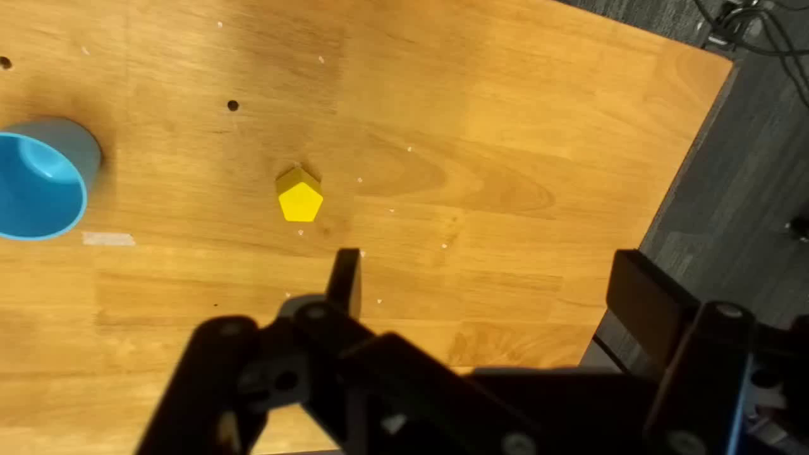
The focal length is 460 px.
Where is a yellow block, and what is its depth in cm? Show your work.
Pixel: (296, 184)
Opposite edges: (293, 169), (306, 221)
Size in the image = √((306 − 293)² + (221 − 169)²) = 54 px
Physical size ≈ 5.1 cm
Distance = focal length × physical size / size in the image = 460 × 5.1 / 54 = 43.4 cm
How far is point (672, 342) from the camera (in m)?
0.13
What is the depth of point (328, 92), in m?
0.42
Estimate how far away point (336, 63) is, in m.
0.42
